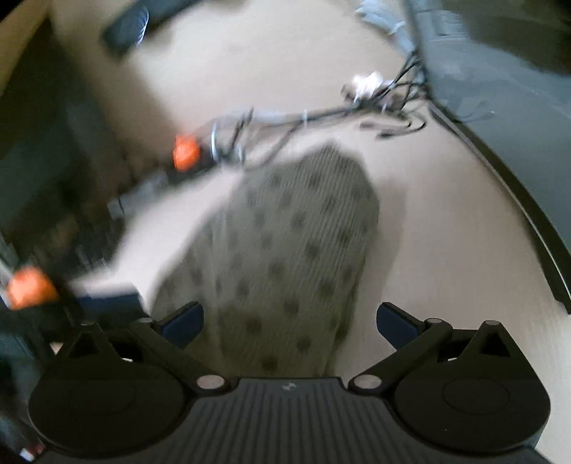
What's the camera's distance to the spot at (511, 280), in millimetres? Roughly is fine.
152

What's the camera's distance to the spot at (172, 213), in millimetres? Roughly is fine.
425

What's the camera's distance to the spot at (222, 87), in millimetres? Roughly is fine.
417

